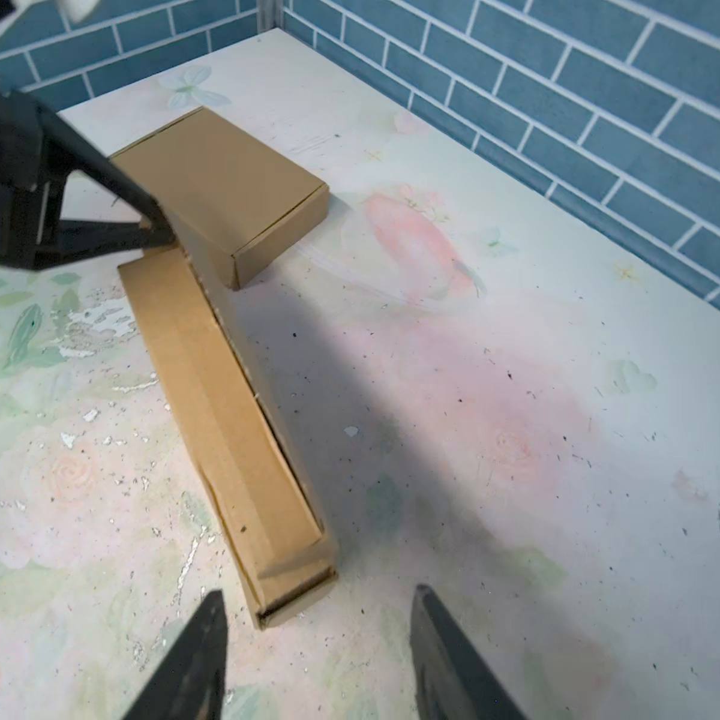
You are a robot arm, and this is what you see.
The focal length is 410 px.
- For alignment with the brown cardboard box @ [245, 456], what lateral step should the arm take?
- Close to 2.9 centimeters left.
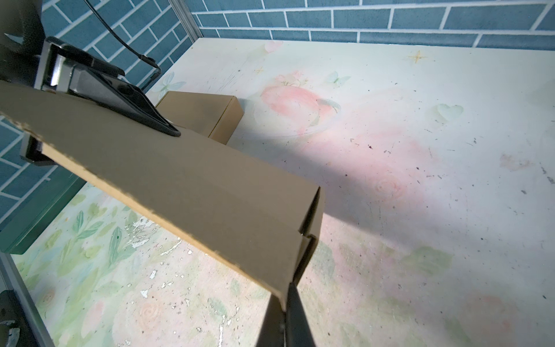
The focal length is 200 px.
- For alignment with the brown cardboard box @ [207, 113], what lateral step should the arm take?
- Close to 14.4 centimeters left.
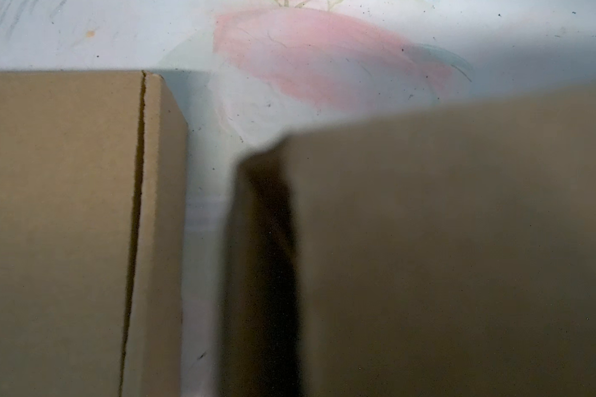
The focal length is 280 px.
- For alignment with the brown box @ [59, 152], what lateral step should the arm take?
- Close to 10.5 centimeters left.
